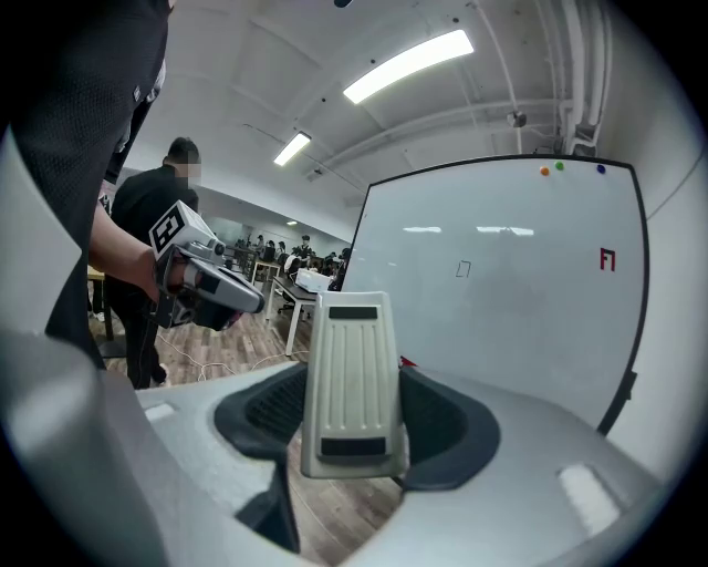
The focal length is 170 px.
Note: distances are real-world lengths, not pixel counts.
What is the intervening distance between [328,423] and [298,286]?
246.5 cm

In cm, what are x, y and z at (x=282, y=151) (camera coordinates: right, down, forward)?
(-130.3, -233.0, 239.3)

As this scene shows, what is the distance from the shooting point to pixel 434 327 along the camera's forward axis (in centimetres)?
52.8

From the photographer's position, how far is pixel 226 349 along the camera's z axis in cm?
153.1

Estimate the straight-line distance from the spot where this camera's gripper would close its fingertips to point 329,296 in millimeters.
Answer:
45

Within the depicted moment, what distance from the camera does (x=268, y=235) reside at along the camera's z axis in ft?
15.039

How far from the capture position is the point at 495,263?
1.368 feet

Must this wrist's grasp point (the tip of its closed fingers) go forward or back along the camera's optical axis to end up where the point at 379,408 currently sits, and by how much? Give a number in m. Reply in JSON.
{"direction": "back", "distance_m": 0.031}

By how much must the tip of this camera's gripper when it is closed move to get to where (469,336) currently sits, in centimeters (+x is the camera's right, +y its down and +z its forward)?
(35.0, 11.0, 33.0)

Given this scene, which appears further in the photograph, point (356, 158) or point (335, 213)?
point (335, 213)

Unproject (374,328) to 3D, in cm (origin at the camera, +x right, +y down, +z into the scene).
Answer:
(1.1, 2.8, 9.8)

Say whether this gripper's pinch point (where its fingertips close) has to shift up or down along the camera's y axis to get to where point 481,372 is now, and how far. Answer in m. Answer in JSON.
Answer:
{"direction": "down", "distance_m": 0.209}

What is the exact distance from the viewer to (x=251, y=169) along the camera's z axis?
3232 millimetres

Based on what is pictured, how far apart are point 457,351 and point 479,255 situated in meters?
0.310

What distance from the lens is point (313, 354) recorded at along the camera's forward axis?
3.64 inches

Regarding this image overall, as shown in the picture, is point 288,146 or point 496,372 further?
point 288,146

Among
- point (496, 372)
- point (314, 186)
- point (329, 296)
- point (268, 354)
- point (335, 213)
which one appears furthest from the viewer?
point (335, 213)

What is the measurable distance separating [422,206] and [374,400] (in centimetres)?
74.4

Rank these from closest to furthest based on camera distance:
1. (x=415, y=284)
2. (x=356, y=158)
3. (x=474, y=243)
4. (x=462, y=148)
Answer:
(x=474, y=243)
(x=415, y=284)
(x=462, y=148)
(x=356, y=158)

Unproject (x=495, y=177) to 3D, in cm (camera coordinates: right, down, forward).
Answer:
(48.8, -36.6, 42.9)

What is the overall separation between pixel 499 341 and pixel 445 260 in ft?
1.017

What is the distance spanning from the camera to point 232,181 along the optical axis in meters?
3.100

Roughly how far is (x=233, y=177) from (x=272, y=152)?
1.135 meters

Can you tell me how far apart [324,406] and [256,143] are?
5.089 m

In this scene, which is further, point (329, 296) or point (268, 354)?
point (268, 354)

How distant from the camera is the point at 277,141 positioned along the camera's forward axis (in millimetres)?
2830

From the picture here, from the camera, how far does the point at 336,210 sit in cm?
479.1
